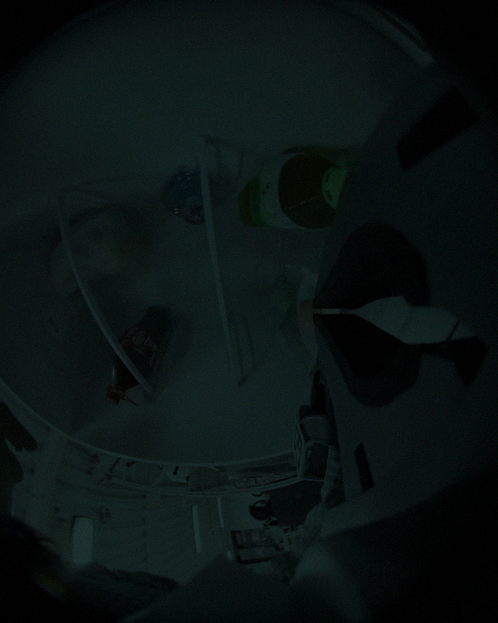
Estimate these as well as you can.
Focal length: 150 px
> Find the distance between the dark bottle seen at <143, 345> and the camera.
304 millimeters
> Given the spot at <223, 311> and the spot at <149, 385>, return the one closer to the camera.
The spot at <223, 311>
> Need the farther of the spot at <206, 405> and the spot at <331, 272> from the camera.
The spot at <206, 405>
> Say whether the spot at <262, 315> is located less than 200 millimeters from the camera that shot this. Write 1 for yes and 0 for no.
0
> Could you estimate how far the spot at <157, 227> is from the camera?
343 millimeters
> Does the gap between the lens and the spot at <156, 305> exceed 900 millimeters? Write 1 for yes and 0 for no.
0
